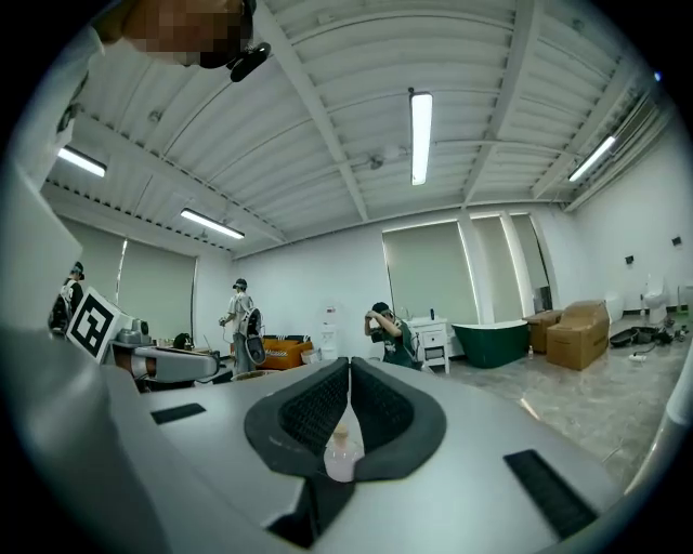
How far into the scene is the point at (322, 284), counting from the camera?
Estimated at 3340 mm.

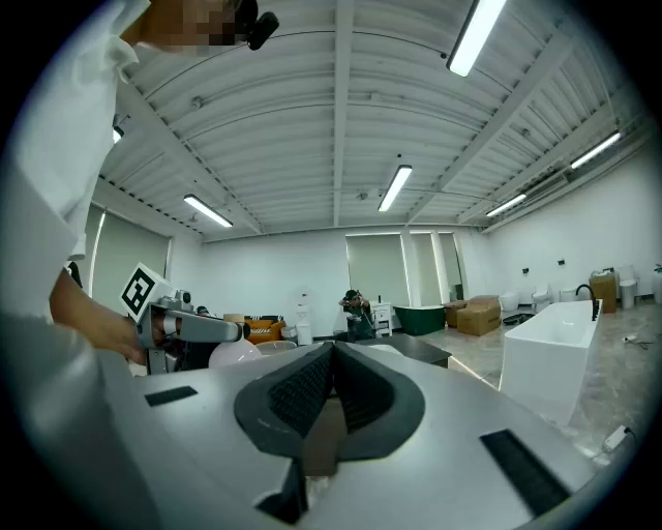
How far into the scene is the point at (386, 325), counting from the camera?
Estimated at 3150 mm.

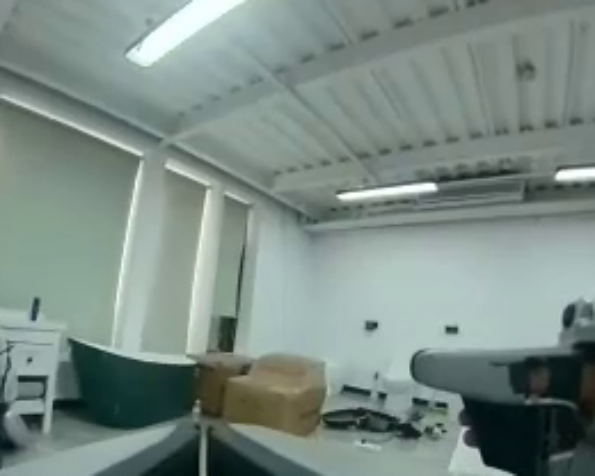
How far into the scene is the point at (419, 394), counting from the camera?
Estimated at 4590 mm.

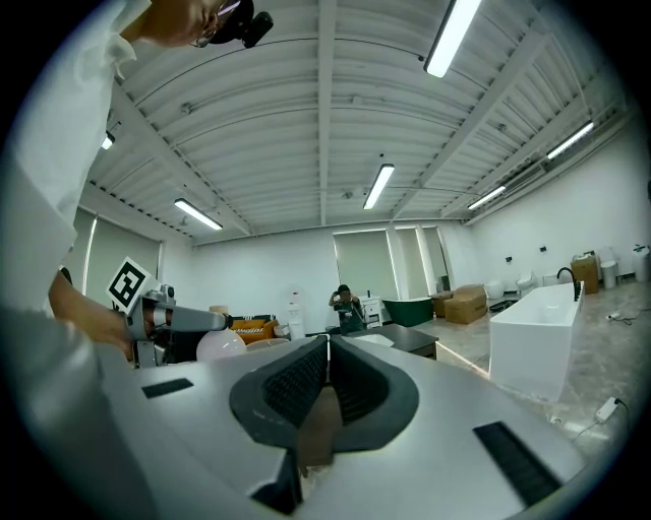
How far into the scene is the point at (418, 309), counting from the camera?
Estimated at 3136 mm.

